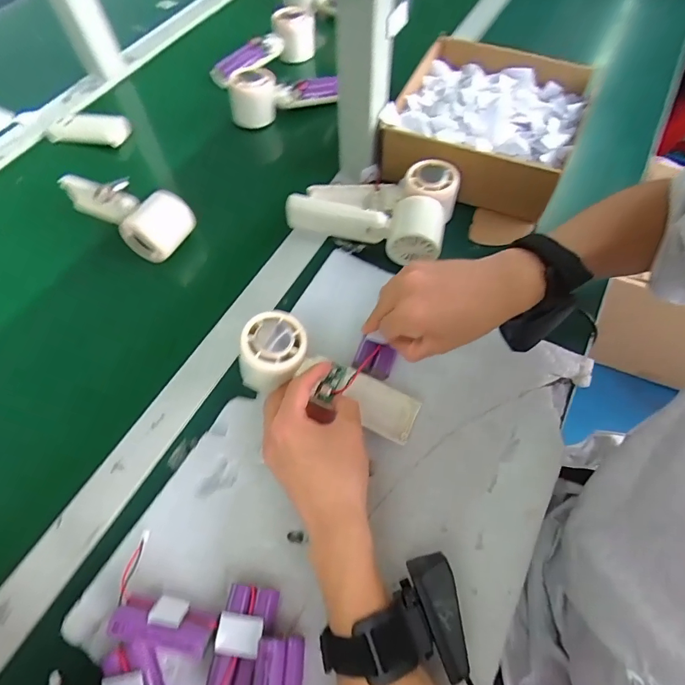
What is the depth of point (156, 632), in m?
0.287
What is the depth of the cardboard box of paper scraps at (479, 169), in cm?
54.1
